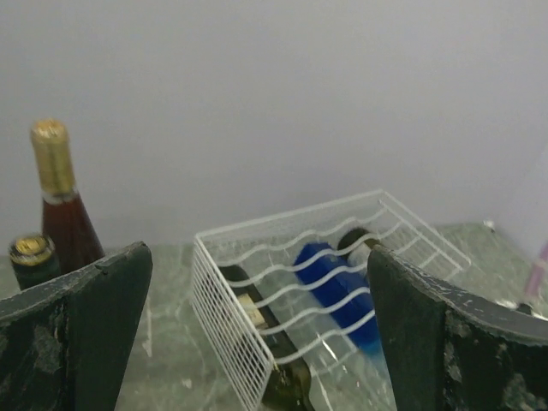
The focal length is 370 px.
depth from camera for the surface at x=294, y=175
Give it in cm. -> 68.3 cm.
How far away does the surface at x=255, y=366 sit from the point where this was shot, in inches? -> 16.0 in.
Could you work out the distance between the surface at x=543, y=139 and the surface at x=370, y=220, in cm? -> 48.4 cm.
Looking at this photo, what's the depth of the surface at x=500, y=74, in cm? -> 68.1 cm.
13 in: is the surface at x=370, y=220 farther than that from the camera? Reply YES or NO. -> YES.
